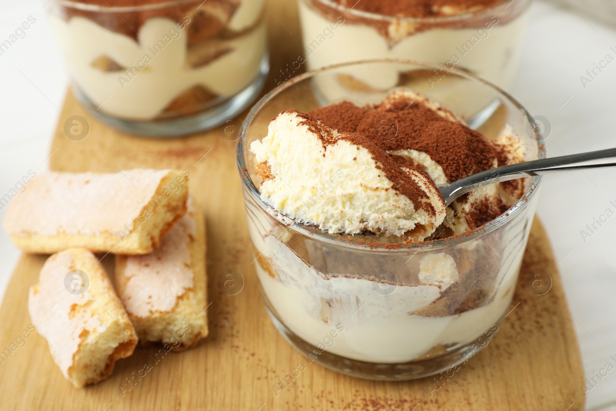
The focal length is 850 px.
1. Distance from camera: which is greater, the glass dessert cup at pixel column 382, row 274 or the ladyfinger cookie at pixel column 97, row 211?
The ladyfinger cookie
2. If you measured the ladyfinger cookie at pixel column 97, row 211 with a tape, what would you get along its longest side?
6 centimetres
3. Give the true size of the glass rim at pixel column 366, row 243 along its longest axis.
8 centimetres
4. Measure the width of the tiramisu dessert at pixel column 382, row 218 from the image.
8 centimetres
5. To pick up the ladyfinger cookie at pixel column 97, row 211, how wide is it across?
3 centimetres
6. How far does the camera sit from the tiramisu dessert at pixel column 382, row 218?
23 centimetres
